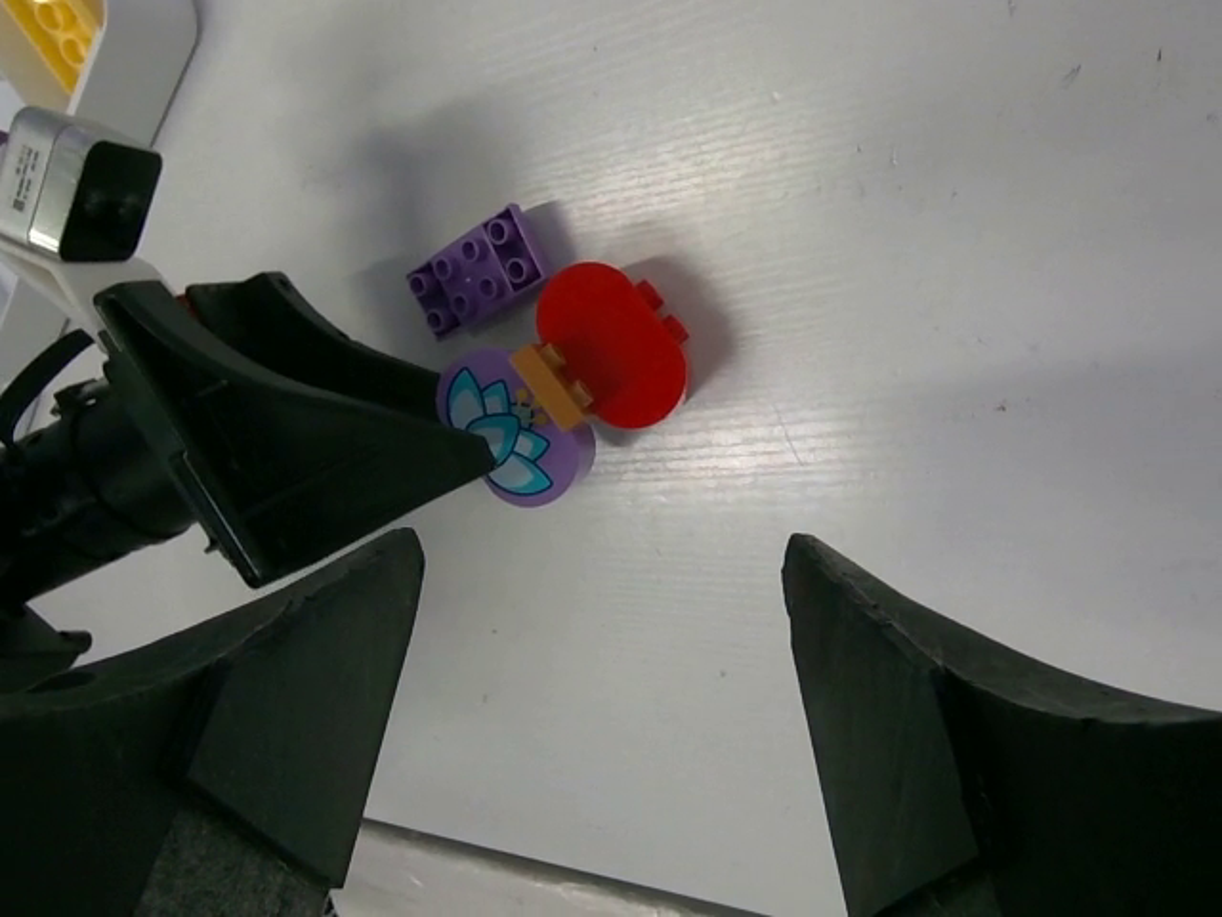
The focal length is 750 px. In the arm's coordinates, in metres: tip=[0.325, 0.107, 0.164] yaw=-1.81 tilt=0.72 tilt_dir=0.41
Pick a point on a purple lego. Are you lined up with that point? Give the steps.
Purple lego: pixel (489, 268)
Spot straight below the gripper: (807, 389)
Offset right in the image ≈ -0.123 m
Offset up in the image ≈ 0.040 m
Image right, in the arm's axes = (cos(yaw), sin(yaw)) = (cos(-1.81), sin(-1.81)) = (-0.237, -0.972)
Image up, in the arm's axes = (-sin(yaw), cos(yaw)) = (0.972, -0.237)
Move = offset right × image right + offset up × image up = -0.123 × (-0.237, -0.972) + 0.040 × (0.972, -0.237) = (0.068, 0.110) m
New position = tip + move = (0.325, 0.107) + (0.068, 0.110) = (0.393, 0.217) m
Length of the move = √(0.068² + 0.110²) = 0.129 m
Lined up (within 0.02 m)? 0.129 ≥ 0.02, so no
